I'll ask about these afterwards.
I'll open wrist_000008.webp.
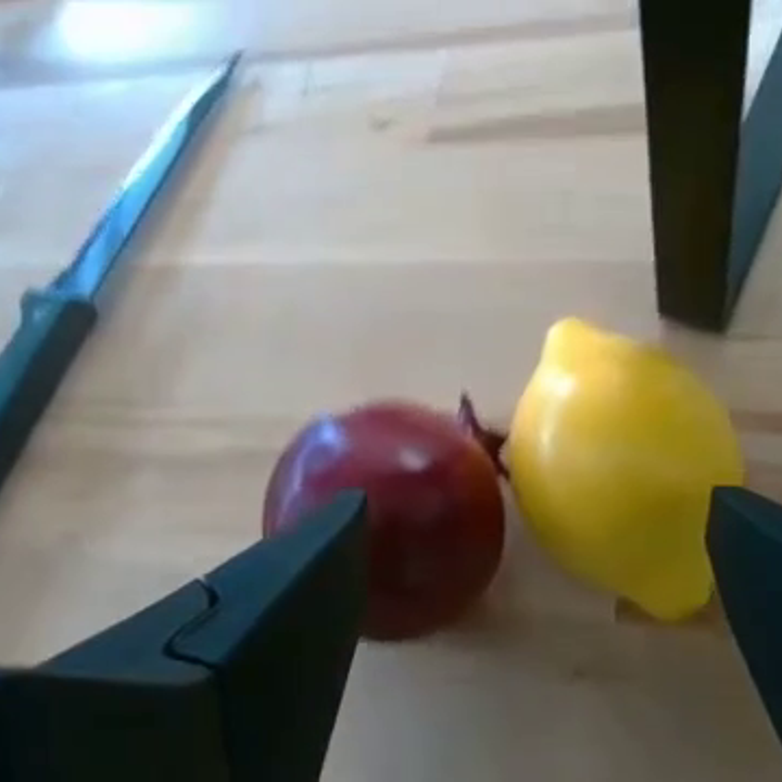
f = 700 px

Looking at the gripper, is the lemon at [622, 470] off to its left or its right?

Right

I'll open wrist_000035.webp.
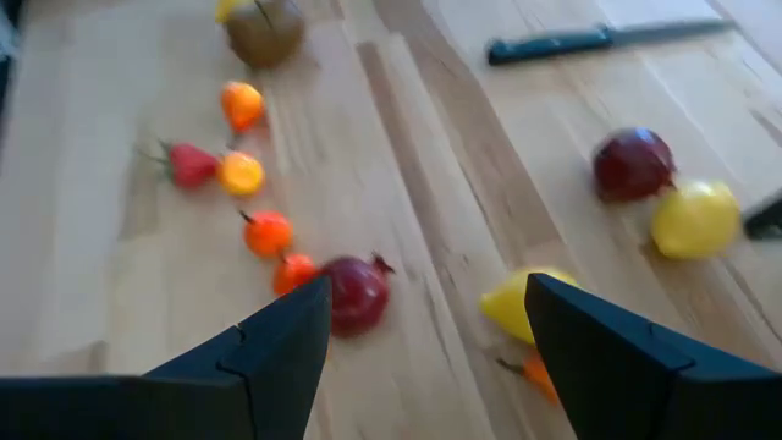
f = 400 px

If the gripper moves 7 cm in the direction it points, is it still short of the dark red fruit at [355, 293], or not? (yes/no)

Yes

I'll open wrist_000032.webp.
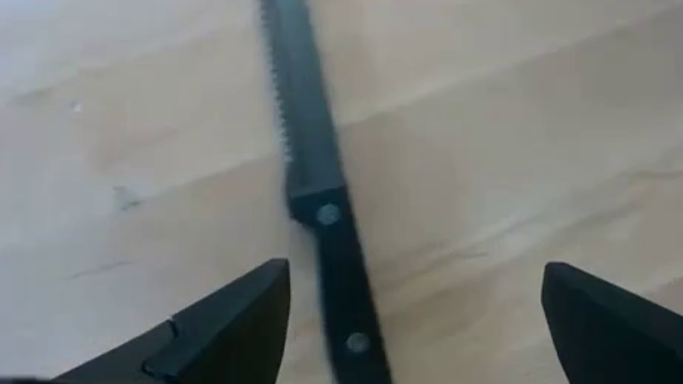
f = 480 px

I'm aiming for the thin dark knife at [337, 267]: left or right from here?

Left

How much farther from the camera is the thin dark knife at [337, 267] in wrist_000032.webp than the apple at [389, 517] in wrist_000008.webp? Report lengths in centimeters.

2.5 cm

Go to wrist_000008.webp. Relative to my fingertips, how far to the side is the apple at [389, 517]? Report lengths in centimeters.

2.8 cm left

